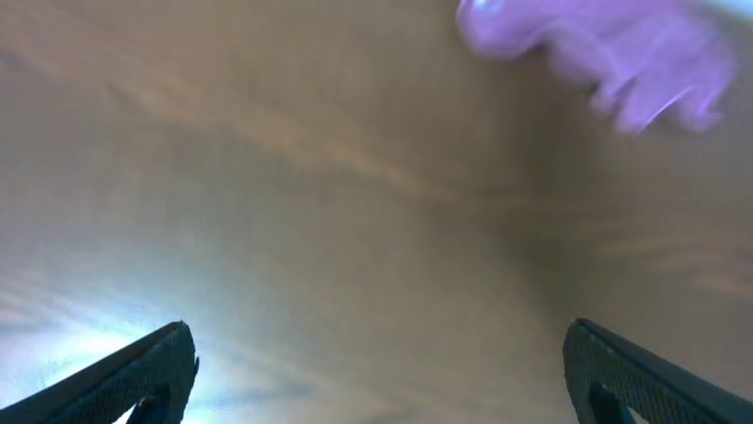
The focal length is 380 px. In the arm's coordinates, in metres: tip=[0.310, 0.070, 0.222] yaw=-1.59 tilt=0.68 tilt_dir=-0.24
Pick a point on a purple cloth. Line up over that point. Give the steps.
Purple cloth: at (639, 46)
Where the gripper would land: (326, 315)
Error right in the picture ≈ 0.284 m
Error up in the picture ≈ 0.248 m
Picture right, in the arm's axes = (cos(yaw), sin(yaw)) = (cos(-1.59), sin(-1.59)) = (-0.019, -1.000)
Picture up, in the arm's axes = (-sin(yaw), cos(yaw)) = (1.000, -0.019)
Move = error right × picture right + error up × picture up = 0.284 × (-0.019, -1.000) + 0.248 × (1.000, -0.019) = (0.243, -0.289) m
Goal = tip + move = (0.310, 0.070) + (0.243, -0.289) = (0.553, -0.219) m
Length of the move = √(0.243² + (-0.289)²) = 0.378 m
Lined up before the move (within 0.02 m)? 0.378 ≥ 0.02, so no
